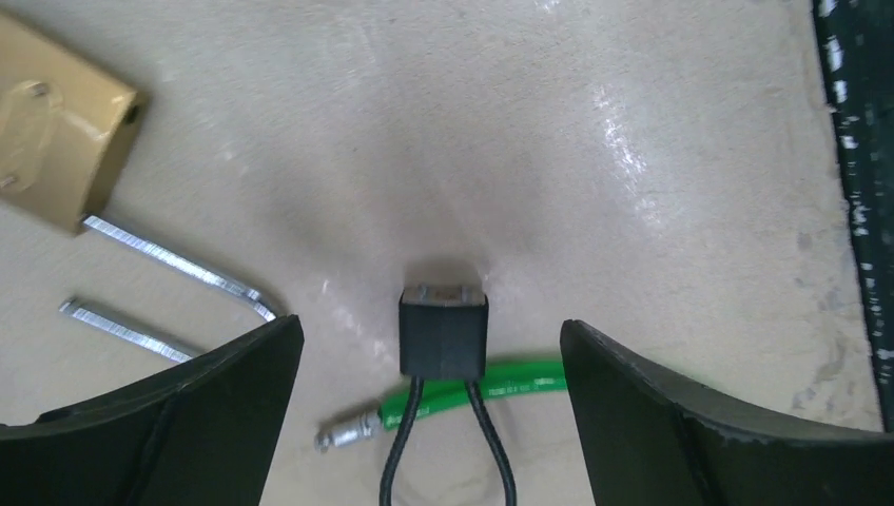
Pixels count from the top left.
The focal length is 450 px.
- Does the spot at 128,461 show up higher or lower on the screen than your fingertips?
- lower
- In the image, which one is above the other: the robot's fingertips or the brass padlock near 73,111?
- the brass padlock near 73,111
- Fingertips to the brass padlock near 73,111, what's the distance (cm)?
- 12.7 cm
